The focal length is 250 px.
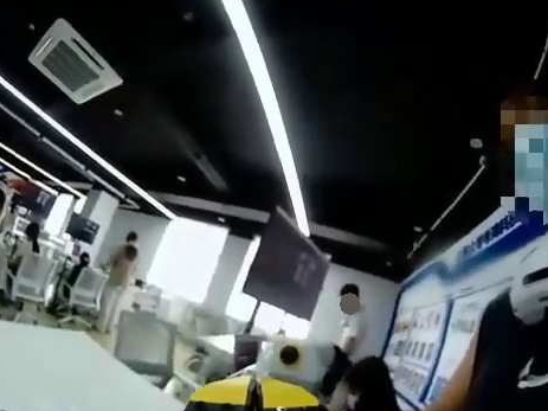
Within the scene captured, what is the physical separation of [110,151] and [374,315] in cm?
530.8

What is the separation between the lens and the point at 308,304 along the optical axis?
47.45 inches

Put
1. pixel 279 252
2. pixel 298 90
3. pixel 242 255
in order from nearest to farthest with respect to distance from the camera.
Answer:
1. pixel 279 252
2. pixel 298 90
3. pixel 242 255

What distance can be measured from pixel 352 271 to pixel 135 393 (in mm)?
4123

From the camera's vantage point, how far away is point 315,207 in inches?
145.14

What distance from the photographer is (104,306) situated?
8.447 ft

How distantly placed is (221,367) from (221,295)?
2.678m

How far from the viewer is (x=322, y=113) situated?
2.078 m

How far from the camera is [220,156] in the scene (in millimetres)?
3297

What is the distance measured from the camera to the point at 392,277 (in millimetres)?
4021

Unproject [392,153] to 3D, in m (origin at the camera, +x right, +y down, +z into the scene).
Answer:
(1.142, -0.552, 2.220)

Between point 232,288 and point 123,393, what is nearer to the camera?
point 123,393

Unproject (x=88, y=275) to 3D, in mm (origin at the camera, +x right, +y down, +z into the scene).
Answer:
(-2253, 730, 2335)

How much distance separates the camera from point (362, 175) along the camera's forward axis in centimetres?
270.4

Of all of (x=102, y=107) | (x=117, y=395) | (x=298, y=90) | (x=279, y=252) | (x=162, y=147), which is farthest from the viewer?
(x=162, y=147)

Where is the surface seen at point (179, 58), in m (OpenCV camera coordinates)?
(-0.754, -1.312, 1.776)

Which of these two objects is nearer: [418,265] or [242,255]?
[418,265]

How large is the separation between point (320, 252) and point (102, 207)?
5.780 m

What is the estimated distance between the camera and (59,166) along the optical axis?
450.0cm

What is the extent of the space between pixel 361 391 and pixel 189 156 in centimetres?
329.5

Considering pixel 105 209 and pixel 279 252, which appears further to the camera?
pixel 105 209

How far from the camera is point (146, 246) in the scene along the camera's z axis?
5109mm

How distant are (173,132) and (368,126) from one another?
223.8cm
